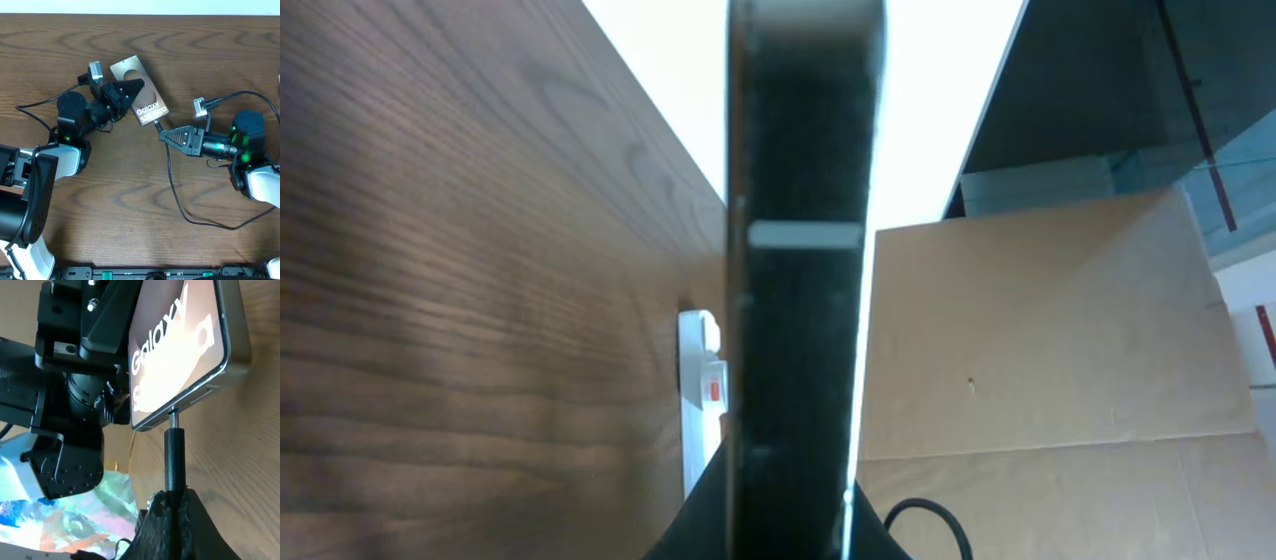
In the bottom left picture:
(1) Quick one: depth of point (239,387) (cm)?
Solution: 32cm
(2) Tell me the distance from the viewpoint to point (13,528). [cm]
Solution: 98cm
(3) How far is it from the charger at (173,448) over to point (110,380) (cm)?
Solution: 10cm
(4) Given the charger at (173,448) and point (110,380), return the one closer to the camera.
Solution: the charger at (173,448)
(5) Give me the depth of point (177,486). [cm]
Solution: 9cm
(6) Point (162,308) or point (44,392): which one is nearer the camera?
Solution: point (162,308)
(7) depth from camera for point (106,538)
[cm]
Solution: 104cm
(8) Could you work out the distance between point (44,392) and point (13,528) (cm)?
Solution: 95cm
